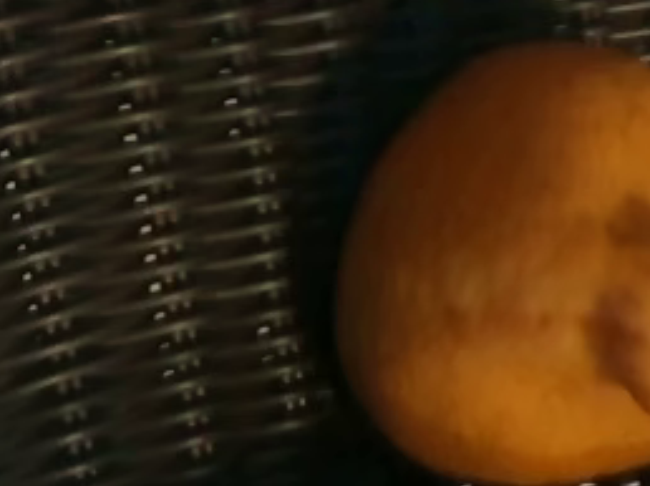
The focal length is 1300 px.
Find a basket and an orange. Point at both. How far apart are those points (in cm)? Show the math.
Basket: pixel (59, 6), depth ≈ 14.8 cm
Orange: pixel (555, 308), depth ≈ 15.5 cm
Difference in the image plane ≈ 6.7 cm
Depth difference = 15.5 − 14.8 = 0.7 cm
Straight-line distance = √(difference in the image plane² + depth difference²) = √(6.7² + 0.7²) = 6.7 cm
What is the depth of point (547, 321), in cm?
15.5
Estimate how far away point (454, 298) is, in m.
0.157
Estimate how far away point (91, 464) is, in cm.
15.9
